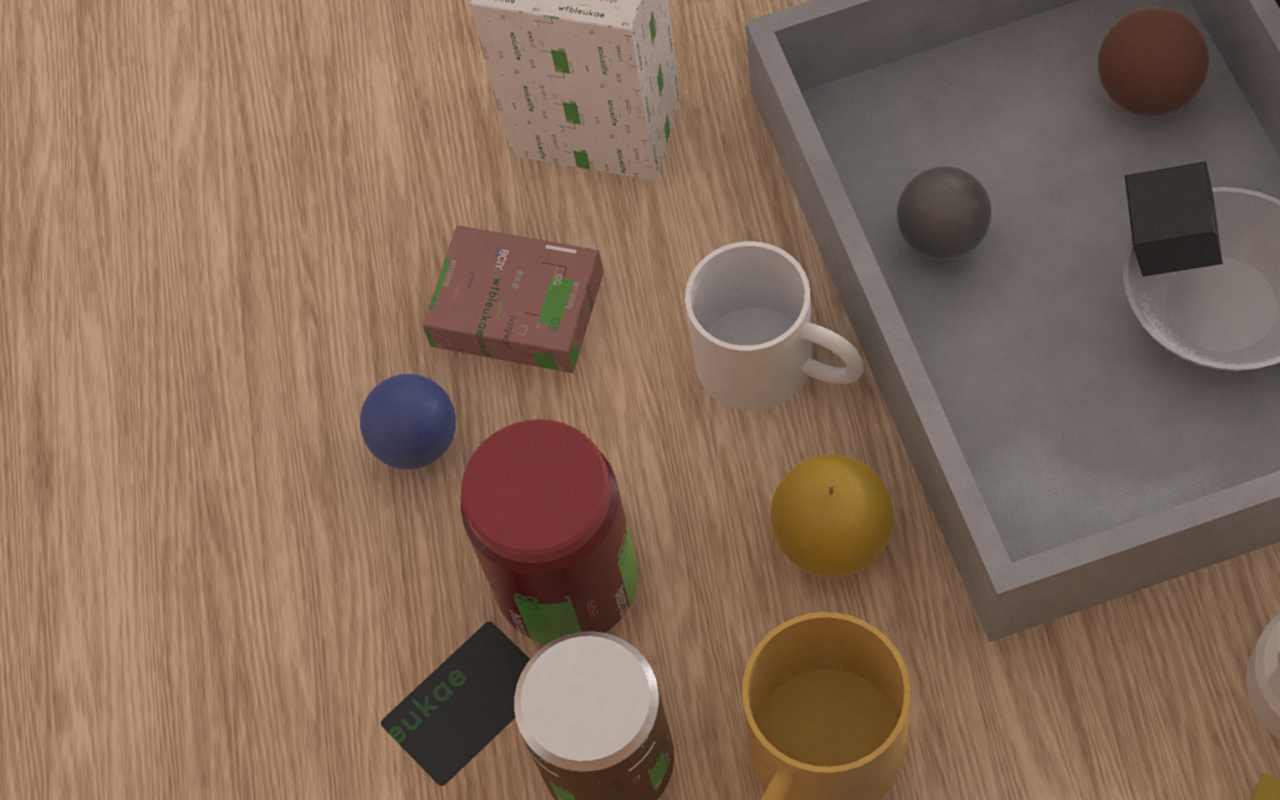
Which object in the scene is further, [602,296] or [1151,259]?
[602,296]

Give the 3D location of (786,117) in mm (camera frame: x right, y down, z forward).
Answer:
(88, -169, 1232)

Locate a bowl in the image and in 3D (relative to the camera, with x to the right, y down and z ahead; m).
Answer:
(1221, 296), at (0.347, -0.062, 1.224)

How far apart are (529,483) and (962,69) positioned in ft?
1.46

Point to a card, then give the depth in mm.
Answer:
(460, 704), 1161 mm

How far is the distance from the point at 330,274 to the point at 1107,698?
54.1 cm

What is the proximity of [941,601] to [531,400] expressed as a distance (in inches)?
10.82

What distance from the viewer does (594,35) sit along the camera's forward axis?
1.18 metres

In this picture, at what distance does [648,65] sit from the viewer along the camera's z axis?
4.016ft

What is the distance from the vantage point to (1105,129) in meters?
1.29

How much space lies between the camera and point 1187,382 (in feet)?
3.96

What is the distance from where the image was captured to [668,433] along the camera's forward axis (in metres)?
1.23

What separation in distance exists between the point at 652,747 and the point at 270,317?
0.41 meters

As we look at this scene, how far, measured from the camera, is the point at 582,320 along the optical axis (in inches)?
49.07

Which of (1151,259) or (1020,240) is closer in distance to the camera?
(1151,259)

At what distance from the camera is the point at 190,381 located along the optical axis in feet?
4.17

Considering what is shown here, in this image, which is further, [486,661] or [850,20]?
[850,20]

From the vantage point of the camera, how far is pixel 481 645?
1176 mm

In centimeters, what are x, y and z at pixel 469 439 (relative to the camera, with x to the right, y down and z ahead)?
(-10.3, 2.4, 123.7)
